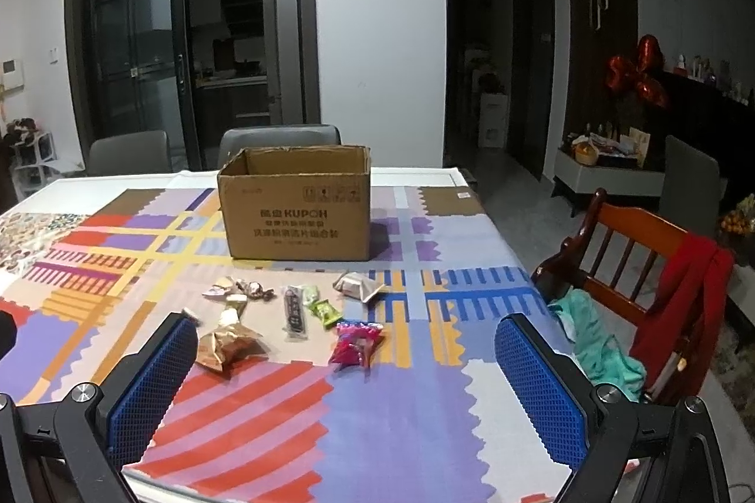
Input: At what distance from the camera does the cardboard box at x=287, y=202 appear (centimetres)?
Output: The depth is 53.5 centimetres.
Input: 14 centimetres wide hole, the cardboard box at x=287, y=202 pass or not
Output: no
